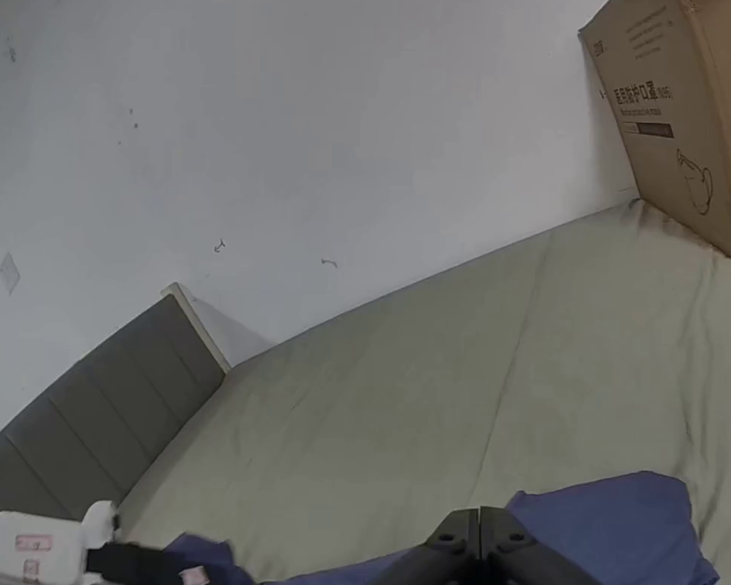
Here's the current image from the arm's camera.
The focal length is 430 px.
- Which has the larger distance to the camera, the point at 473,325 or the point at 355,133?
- The point at 355,133.
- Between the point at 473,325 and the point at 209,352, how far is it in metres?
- 1.09 meters.
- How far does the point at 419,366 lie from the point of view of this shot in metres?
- 0.73 meters.
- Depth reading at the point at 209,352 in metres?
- 1.52 meters.
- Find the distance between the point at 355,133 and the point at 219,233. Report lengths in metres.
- 0.56 meters.
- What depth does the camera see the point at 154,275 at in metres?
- 1.55 meters.
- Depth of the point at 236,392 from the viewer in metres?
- 1.21 meters.
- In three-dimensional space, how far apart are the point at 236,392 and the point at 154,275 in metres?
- 0.65 meters.
